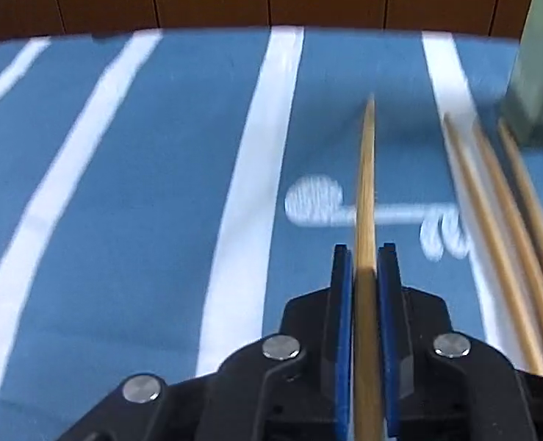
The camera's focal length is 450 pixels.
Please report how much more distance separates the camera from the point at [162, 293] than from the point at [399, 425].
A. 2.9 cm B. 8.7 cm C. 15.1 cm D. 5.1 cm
C
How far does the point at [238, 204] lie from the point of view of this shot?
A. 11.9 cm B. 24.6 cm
B
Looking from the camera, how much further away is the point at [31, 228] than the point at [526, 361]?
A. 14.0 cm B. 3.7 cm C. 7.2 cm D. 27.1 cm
C
